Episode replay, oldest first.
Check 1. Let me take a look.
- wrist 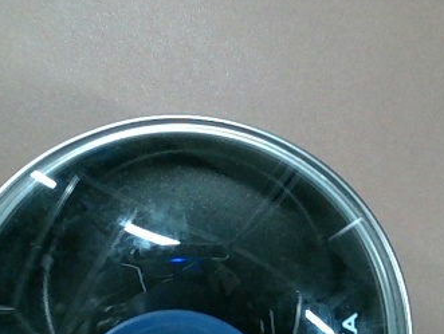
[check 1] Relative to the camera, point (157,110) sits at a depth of 27.0 centimetres.
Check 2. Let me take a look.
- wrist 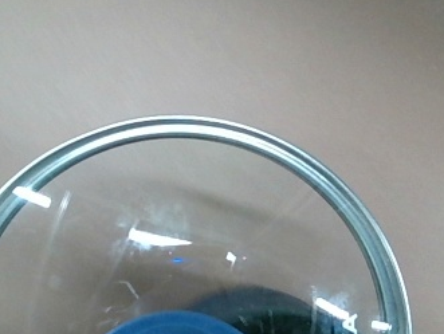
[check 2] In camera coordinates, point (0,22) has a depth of 36.1 centimetres.
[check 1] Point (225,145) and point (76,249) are 6.9 centimetres apart.
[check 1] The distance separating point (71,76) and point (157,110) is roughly 4.7 centimetres.
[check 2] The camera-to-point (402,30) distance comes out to 39.7 centimetres.
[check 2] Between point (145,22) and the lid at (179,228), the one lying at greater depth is point (145,22).
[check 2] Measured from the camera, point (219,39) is 38.0 centimetres away.
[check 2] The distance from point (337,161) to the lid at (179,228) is 20.2 centimetres.
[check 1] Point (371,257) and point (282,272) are 3.3 centimetres apart.
